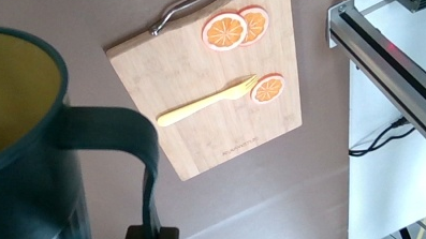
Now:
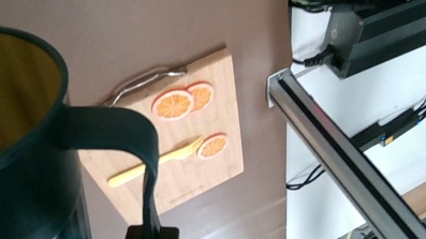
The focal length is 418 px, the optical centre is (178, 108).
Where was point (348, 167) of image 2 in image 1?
[421, 96]
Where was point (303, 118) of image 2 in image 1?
[368, 50]
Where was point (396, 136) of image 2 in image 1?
out of view
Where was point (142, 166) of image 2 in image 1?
[192, 105]
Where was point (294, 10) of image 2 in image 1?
out of view
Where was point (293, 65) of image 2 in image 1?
out of view
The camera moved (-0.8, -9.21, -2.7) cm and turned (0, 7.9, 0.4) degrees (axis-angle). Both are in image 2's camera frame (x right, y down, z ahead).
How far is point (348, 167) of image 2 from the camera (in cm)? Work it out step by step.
Same point in image 1: (421, 96)
Lens distortion: small
With the camera's turn undone = (421, 96) rotated by (0, -7.9, -0.4) degrees = (349, 95)
Parallax in y = 95 - 167 = -72 px
Pixels from centre = 95 - 108 = -13 px
Depth = (focal length × move down - pixels from centre × move ahead) / parallax = (418 × (-9.21) - (-13) × (-2.7)) / (-72) = (-3849.78 - 35.1) / (-72) = -3884.88 / (-72) = 54.0 cm
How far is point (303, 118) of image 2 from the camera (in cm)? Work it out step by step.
Same point in image 1: (368, 50)
Lens distortion: small
With the camera's turn undone = (368, 50) rotated by (0, -7.9, -0.4) degrees = (302, 52)
Parallax in y = 52 - 118 = -66 px
Pixels from centre = 52 - 108 = -56 px
Depth = (focal length × move down - pixels from centre × move ahead) / parallax = (418 × (-9.21) - (-56) × (-2.7)) / (-66) = (-3849.78 - 151.2) / (-66) = -4000.98 / (-66) = 60.6 cm
